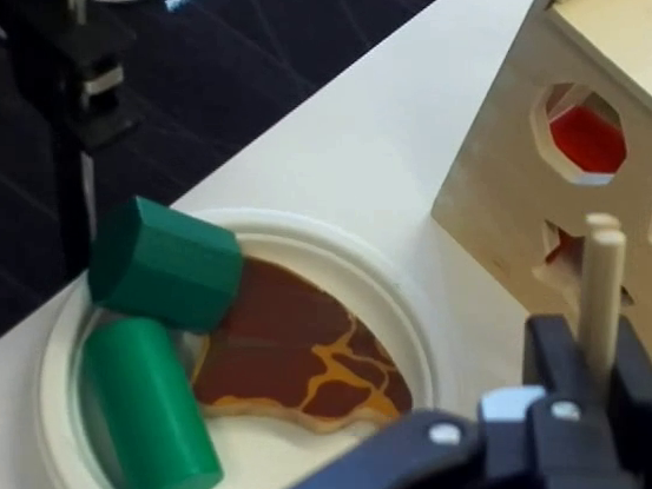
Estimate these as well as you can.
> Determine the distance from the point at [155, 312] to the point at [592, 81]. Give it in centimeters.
17.5 cm.
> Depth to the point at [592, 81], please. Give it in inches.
11.7 in.
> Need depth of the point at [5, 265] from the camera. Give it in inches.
49.9 in.
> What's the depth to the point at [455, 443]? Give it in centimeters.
11.5 cm.
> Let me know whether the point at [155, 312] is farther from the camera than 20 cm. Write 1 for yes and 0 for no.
1
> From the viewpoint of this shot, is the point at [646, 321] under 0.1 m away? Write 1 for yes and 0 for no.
0
